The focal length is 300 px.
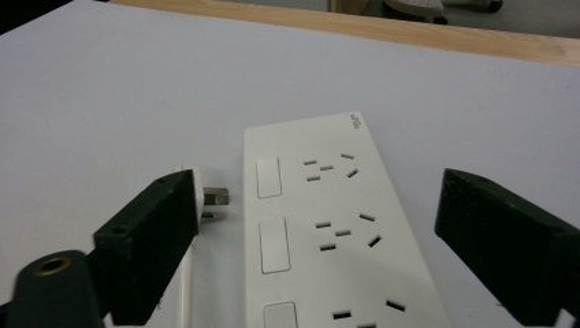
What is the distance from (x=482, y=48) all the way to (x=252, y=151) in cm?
29.3

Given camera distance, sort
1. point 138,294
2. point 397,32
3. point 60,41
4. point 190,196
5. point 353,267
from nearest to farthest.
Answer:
point 138,294
point 190,196
point 353,267
point 397,32
point 60,41

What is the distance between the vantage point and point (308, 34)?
1.132 feet

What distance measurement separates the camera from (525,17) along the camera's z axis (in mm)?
1514

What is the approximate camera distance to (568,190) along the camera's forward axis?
0.18 metres

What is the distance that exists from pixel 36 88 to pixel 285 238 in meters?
0.36

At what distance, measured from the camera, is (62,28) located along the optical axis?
1.447ft

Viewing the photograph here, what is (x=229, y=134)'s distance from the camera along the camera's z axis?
9.63 inches

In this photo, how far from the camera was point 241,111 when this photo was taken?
264 millimetres

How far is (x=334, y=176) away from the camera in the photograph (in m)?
0.17

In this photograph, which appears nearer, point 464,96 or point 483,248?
point 483,248

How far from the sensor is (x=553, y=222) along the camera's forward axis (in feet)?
0.22

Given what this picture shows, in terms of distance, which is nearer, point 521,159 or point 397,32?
point 521,159

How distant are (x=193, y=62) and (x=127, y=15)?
21.0 cm

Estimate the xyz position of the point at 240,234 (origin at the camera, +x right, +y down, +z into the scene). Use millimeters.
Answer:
(-31, 44, 184)

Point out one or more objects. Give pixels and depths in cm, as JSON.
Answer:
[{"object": "power strip", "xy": [328, 226], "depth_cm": 15.4}]

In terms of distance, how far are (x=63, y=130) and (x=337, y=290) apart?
284 millimetres

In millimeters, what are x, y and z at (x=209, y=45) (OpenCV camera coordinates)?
(-94, -140, 352)
